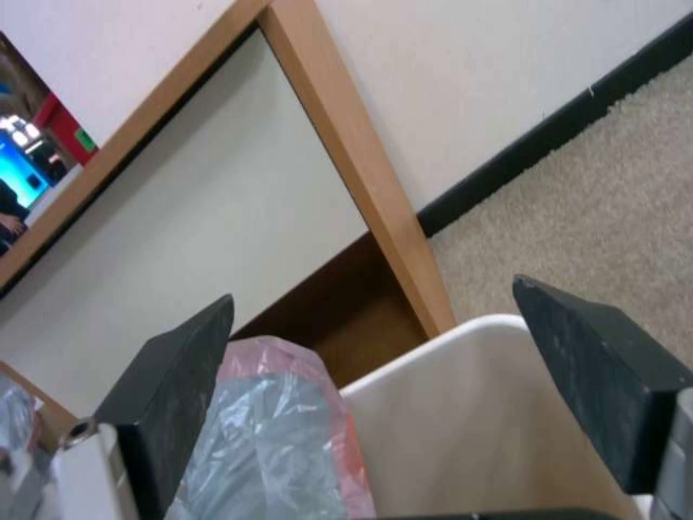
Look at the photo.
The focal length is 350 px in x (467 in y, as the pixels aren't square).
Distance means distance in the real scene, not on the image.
[request] The point at column 307, row 326 is how far from the point at column 298, row 214?
[reply] About 387 mm, straight-line.
[request] Which is farther away in this picture, the point at column 137, row 58 or the point at column 153, row 305?
[reply] The more distant is the point at column 137, row 58.
[request] checking depth order, the point at column 56, row 336 or the point at column 477, row 120 nearer the camera?
[reply] It's the point at column 56, row 336.
